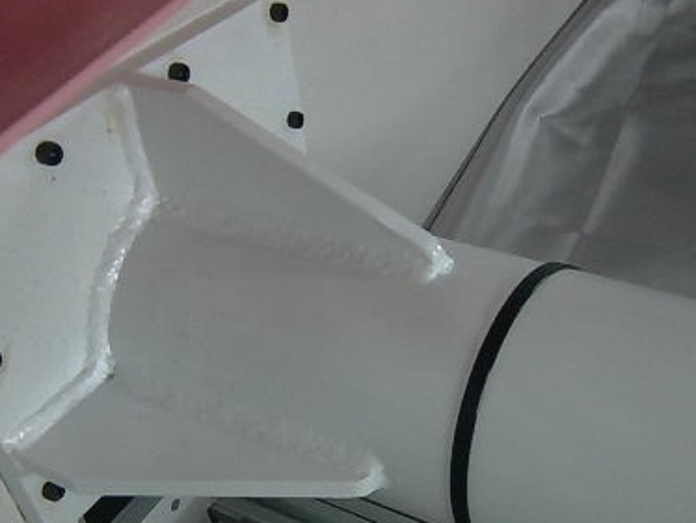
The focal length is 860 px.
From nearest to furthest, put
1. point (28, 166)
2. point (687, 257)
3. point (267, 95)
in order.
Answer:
1. point (28, 166)
2. point (267, 95)
3. point (687, 257)

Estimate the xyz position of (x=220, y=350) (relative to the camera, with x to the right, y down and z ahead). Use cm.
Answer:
(-5.6, 4.0, 38.4)

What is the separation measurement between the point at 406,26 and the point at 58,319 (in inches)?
14.27

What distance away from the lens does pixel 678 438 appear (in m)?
0.287

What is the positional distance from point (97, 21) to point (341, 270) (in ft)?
0.461

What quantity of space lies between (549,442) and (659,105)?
0.677 meters

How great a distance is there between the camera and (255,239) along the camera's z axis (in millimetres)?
396

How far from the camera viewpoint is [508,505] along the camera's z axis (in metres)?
0.318

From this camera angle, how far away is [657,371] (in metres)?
0.299

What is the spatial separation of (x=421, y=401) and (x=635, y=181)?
543mm

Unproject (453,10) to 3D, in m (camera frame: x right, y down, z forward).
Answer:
(0.085, -0.201, 0.705)

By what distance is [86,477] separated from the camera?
0.376 m

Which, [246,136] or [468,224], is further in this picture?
[468,224]

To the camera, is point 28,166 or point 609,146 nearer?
point 28,166

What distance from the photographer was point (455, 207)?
769 mm

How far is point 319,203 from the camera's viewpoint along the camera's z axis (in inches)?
14.70

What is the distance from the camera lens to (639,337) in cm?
30.9

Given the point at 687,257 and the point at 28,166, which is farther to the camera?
the point at 687,257

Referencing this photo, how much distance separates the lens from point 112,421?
0.399 m

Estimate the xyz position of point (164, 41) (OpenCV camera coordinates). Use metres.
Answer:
(-0.087, -0.104, 0.424)

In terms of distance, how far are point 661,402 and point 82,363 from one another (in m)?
0.266

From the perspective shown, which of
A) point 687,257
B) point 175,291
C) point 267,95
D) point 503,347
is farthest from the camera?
point 687,257

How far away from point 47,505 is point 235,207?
6.68 inches
